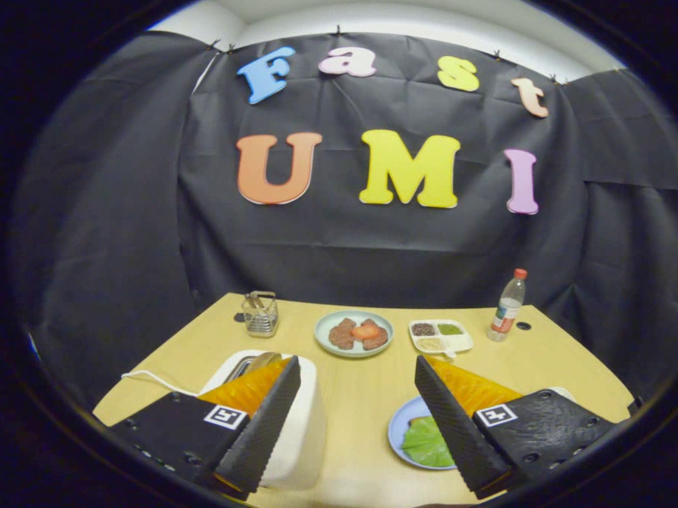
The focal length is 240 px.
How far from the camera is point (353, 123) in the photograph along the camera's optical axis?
2.403 feet

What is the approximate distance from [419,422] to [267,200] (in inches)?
33.32

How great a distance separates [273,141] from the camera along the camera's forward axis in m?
0.76

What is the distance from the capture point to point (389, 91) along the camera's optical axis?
2.244 feet

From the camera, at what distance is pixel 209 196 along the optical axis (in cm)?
78.1

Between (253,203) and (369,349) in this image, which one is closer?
(369,349)

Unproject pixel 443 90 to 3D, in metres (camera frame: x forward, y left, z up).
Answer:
(0.655, -0.389, 0.764)

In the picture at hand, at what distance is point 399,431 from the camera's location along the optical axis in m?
0.26

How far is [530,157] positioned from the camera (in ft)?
2.16

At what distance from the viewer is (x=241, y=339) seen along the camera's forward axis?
0.53m

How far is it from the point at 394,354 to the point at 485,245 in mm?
605

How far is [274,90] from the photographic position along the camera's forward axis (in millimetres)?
697

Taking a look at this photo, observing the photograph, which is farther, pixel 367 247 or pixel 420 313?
pixel 367 247

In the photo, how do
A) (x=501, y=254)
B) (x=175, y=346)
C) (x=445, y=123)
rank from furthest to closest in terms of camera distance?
(x=501, y=254) → (x=445, y=123) → (x=175, y=346)

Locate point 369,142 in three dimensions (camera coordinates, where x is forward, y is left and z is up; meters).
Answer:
(0.750, -0.099, 0.453)

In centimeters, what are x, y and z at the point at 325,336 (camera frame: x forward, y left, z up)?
(56.3, 3.7, -23.7)

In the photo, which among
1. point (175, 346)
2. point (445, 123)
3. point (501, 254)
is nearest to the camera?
point (175, 346)

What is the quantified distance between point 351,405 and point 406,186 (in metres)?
0.76

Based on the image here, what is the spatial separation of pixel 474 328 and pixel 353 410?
0.47 meters

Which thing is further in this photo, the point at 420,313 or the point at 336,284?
the point at 336,284

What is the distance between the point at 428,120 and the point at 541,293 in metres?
1.01

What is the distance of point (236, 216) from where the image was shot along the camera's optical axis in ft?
2.67

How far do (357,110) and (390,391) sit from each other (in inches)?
38.14
